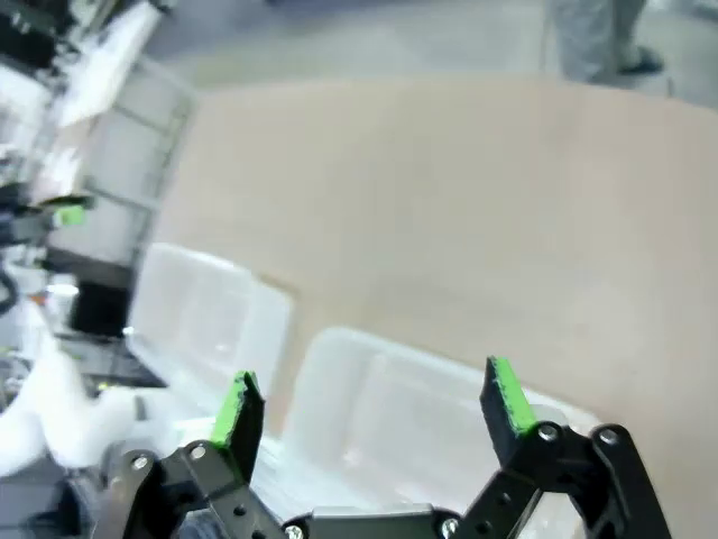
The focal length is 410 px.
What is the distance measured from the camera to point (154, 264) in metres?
0.865

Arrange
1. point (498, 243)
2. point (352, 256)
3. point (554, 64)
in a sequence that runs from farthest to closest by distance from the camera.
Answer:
point (554, 64)
point (352, 256)
point (498, 243)

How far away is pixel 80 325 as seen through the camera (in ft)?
5.027

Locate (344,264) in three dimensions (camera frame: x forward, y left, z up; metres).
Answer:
(0.571, 0.021, 0.019)

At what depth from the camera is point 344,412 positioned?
0.525 m

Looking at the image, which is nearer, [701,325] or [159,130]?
[701,325]

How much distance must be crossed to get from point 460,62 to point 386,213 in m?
1.382

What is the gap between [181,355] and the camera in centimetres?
74.5

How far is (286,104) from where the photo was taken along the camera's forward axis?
71.5 centimetres

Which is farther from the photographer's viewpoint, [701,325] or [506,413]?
[701,325]

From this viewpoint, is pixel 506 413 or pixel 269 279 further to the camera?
pixel 269 279

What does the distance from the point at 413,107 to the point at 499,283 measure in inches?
11.46

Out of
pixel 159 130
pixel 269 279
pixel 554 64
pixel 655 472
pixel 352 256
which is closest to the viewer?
pixel 655 472

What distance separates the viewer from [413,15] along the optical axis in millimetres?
1757

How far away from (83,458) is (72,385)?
15.2cm

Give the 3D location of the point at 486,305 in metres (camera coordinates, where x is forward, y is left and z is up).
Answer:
(0.454, -0.146, -0.032)

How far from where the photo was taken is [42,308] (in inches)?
66.47

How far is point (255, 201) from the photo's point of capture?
27.71 inches

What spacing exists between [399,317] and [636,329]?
28.5 centimetres

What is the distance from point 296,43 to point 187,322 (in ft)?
6.896

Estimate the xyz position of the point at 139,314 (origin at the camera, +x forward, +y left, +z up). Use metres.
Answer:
(0.865, 0.519, -0.087)

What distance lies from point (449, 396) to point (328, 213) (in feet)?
1.044

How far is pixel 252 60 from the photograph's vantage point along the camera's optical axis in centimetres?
239.4
